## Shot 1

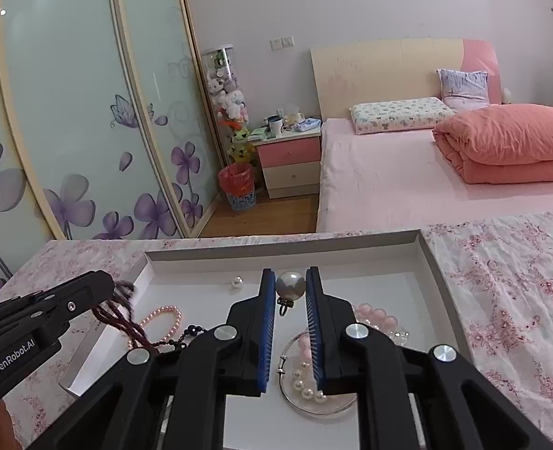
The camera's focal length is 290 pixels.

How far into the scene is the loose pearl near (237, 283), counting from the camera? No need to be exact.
It's about 300 mm away.
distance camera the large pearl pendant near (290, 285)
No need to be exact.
Approximately 125 mm.
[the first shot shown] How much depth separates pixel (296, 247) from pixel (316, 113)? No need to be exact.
1762 mm farther.
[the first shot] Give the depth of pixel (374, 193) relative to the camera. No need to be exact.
Roughly 1022 mm from the viewpoint.
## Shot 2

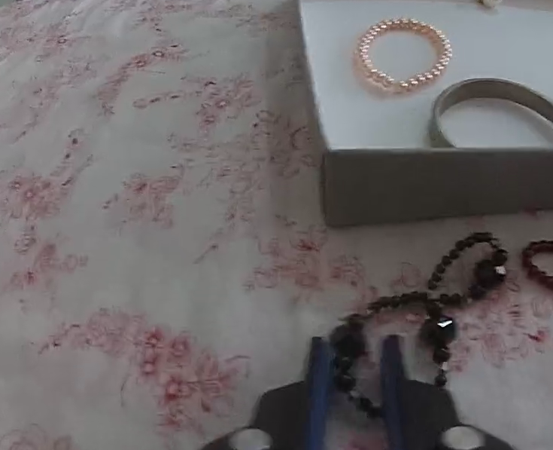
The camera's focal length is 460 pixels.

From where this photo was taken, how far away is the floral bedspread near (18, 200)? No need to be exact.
Approximately 183 mm.
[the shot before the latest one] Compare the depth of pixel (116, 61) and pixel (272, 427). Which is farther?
I'd go with pixel (116, 61).
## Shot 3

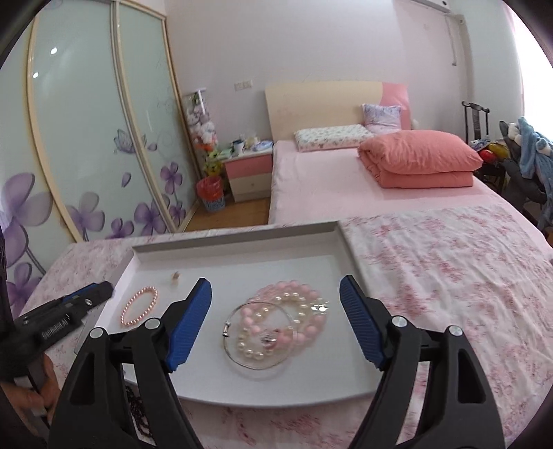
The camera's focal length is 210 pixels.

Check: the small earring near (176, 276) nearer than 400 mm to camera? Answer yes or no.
Yes.
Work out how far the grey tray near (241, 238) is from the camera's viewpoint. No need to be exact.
285 mm, roughly.
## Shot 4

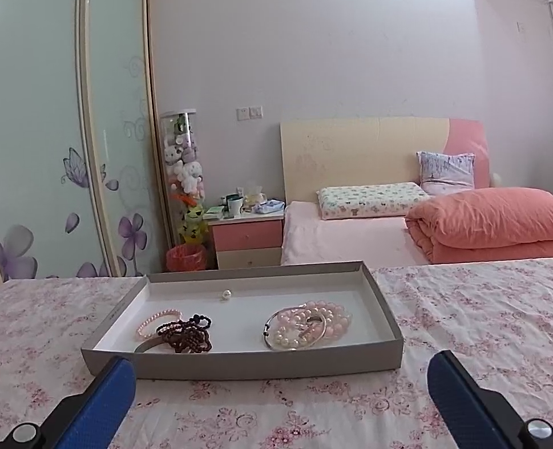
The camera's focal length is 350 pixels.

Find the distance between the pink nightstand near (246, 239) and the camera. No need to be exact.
Around 2186 mm.
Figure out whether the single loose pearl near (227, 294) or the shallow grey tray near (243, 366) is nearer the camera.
The shallow grey tray, by the look of it.
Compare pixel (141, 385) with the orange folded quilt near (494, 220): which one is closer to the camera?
Pixel (141, 385), I think.
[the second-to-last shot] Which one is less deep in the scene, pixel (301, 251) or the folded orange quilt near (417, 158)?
Pixel (301, 251) is closest.
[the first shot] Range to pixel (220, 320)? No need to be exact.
Around 267 mm.
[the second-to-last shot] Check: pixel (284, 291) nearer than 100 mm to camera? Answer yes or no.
No.
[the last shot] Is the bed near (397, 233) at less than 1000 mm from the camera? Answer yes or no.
No.
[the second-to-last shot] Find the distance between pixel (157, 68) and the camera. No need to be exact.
1347 mm or so.
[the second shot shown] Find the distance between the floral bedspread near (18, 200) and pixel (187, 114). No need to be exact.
87 mm or so.
